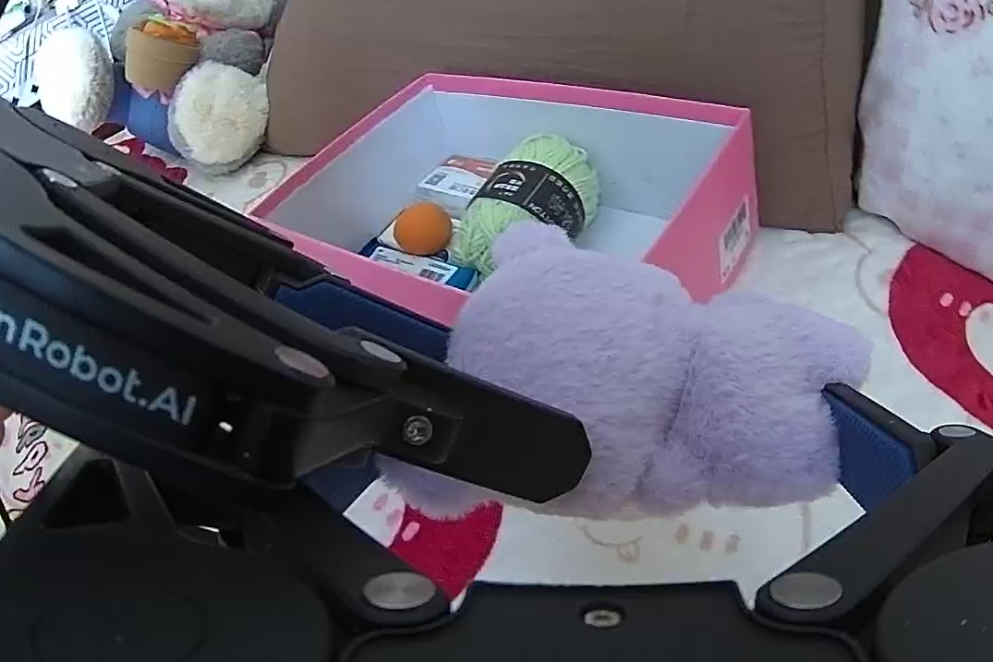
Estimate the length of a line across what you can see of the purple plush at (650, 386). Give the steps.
Actual span ≈ 5.1 cm
Edges: (608, 517), (683, 289)
Apparent span = √((683 - 608)² + (517 - 289)²) = 240 px
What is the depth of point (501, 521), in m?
0.351
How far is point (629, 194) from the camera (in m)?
0.529
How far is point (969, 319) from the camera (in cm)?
40.2
